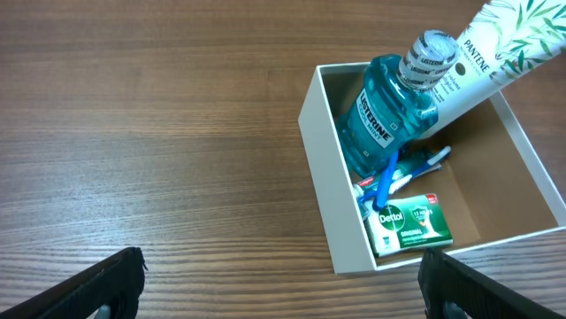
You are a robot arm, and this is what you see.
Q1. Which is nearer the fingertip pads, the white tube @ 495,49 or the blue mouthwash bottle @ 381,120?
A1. the blue mouthwash bottle

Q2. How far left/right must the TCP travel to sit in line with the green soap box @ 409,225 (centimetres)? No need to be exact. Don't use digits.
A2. right thirteen centimetres

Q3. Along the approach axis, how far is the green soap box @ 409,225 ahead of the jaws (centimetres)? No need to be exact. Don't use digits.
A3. sixteen centimetres

